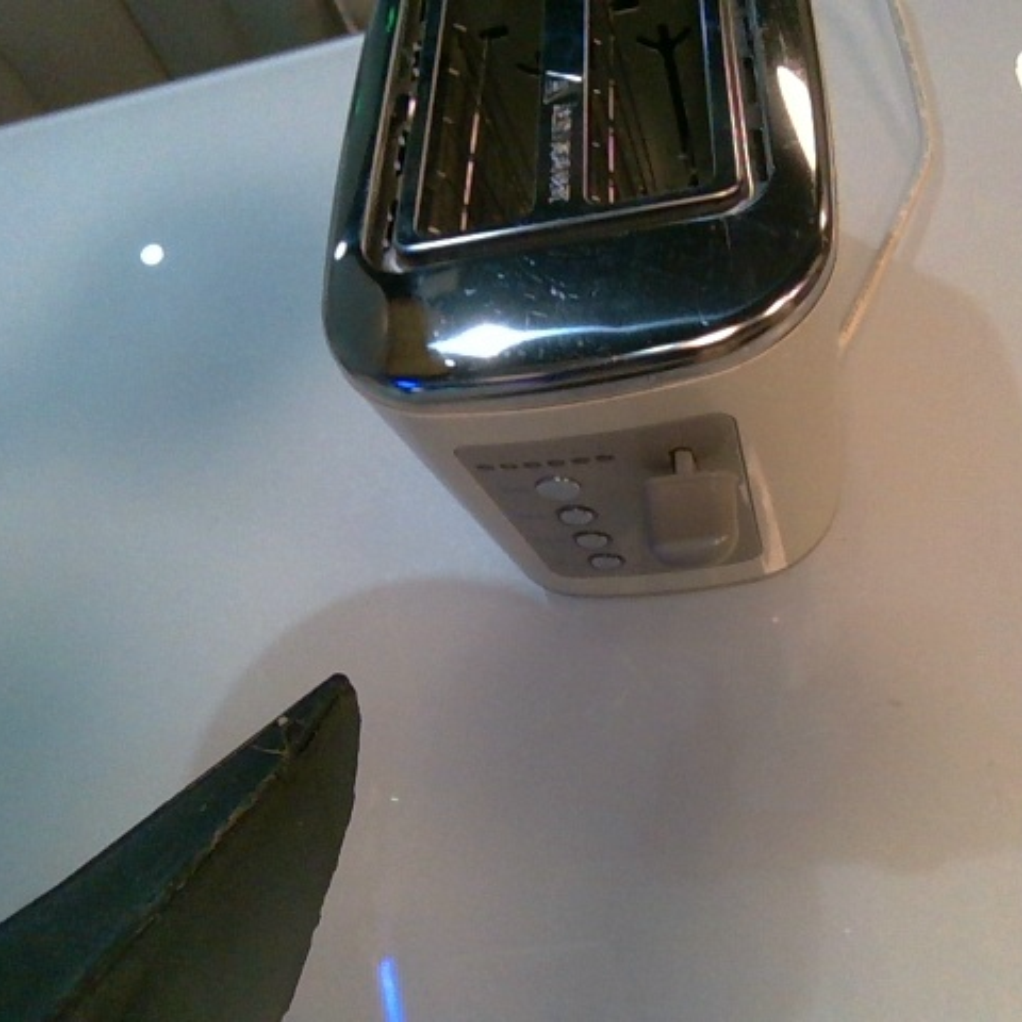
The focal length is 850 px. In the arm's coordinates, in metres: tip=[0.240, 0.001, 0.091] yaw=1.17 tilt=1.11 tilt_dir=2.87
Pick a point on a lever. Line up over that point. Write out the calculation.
Lever: at (690, 512)
Where the gripper would land: (818, 947)
Gap right in the image ≈ -0.020 m
Gap up in the image ≈ 0.104 m
Image right, in the arm's axes = (cos(yaw), sin(yaw)) = (cos(1.17), sin(1.17)) = (0.390, 0.921)
Image up, in the arm's axes = (-sin(yaw), cos(yaw)) = (-0.921, 0.390)
Move = gap right · image right + gap up · image up = -0.020 · (0.390, 0.921) + 0.104 · (-0.921, 0.390) = (-0.104, 0.022) m
New position = tip + move = (0.240, 0.001) + (-0.104, 0.022) = (0.136, 0.023) m
Length of the move = √((-0.104)² + 0.022²) = 0.106 m
Lined up to begin with (within 0.02 m)? 0.106 ≥ 0.02, so no
